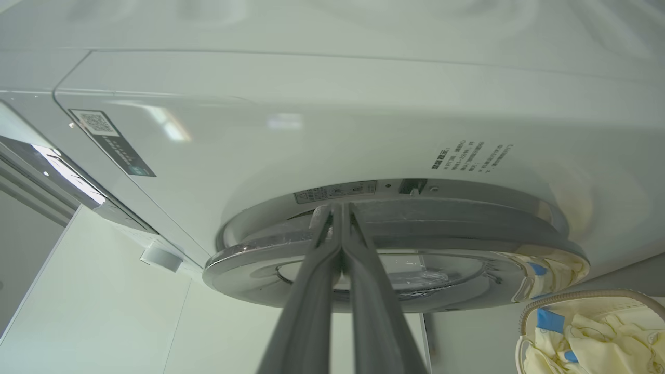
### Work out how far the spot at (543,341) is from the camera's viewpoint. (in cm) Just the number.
41.0

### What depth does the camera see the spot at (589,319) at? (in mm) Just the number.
373

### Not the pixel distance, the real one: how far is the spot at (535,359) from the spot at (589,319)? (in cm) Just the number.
10.2

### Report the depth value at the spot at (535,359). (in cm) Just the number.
39.8

